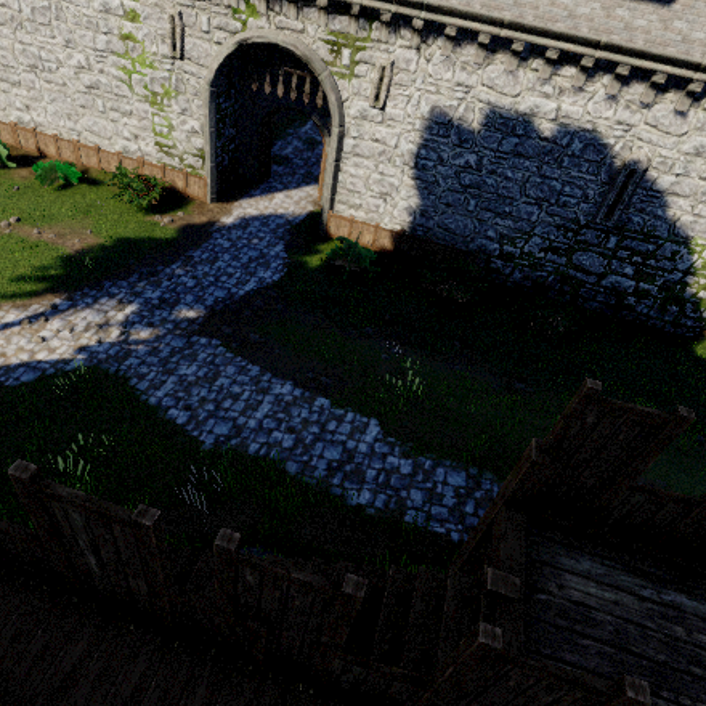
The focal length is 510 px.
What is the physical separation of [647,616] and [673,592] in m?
0.57

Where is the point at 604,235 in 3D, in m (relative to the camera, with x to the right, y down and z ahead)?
(8.71, -4.11, 18.21)

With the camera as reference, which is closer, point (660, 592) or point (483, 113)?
point (660, 592)

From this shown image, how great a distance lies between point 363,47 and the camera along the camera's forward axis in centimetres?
1638

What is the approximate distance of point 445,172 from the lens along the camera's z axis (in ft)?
59.8

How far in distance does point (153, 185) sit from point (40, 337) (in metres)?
9.87

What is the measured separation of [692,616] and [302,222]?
1851cm

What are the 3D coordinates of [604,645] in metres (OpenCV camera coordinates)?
(2.79, 3.26, 5.82)

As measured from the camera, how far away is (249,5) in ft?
53.9

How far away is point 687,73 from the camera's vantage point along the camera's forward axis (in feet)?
47.4

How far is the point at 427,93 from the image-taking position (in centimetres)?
1679

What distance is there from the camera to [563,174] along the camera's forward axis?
17.3 m

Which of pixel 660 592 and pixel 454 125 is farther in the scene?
pixel 454 125

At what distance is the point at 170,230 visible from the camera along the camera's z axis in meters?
19.4

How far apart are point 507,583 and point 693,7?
15.4 metres

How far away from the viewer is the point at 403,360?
1540cm

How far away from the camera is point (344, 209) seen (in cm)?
2011

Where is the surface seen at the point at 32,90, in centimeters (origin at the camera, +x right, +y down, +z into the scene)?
(-1299, -1063, 2037)

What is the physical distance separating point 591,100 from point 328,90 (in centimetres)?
824

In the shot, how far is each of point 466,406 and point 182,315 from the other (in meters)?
9.11

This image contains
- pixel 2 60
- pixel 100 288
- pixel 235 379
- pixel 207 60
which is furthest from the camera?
pixel 2 60

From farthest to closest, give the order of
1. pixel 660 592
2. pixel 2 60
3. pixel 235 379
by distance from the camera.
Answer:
pixel 2 60
pixel 235 379
pixel 660 592
